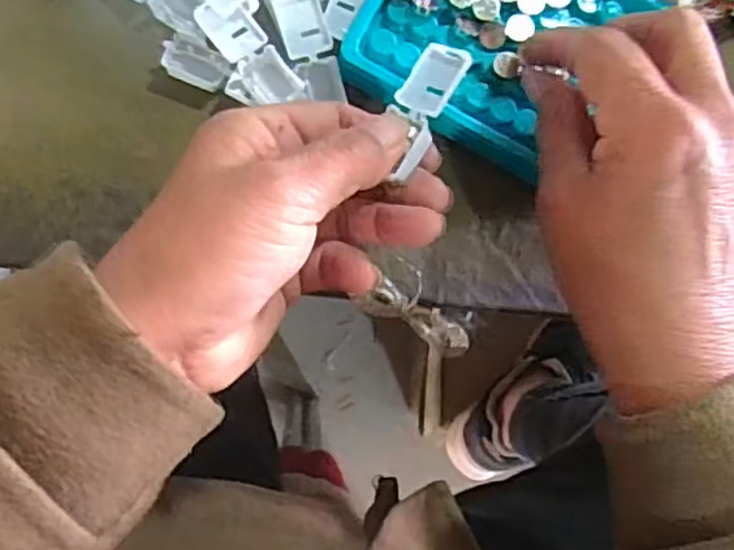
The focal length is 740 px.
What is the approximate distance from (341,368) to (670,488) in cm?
76.8

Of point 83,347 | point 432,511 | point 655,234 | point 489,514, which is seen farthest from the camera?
point 489,514

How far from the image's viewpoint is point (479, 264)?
0.323m

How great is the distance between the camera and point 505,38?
1.004 feet

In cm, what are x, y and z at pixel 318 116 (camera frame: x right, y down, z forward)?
(-1.8, -5.8, 27.0)

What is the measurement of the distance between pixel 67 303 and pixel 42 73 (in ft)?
0.468

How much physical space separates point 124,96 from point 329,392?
2.373 feet

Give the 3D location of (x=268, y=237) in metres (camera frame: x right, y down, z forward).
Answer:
(-0.029, -0.011, 0.221)

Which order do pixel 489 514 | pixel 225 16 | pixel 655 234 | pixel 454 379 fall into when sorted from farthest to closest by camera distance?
pixel 454 379
pixel 489 514
pixel 225 16
pixel 655 234

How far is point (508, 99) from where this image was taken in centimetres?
30.9

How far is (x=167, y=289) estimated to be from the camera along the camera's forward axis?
0.706ft

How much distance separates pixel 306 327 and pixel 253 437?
0.489 m

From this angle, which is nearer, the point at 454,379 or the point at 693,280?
the point at 693,280

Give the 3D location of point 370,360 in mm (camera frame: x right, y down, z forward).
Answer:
(4, 115, 995)

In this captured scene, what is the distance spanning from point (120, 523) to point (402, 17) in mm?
220

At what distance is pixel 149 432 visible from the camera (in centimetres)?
22.3

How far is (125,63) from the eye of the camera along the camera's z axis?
313 mm

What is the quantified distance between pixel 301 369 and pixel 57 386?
0.792 m

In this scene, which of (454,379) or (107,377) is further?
(454,379)

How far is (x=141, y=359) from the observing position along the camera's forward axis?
0.696ft

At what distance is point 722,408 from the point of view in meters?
0.238

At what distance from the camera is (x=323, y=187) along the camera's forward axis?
9.35 inches

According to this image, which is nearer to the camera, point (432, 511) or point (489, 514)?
point (432, 511)
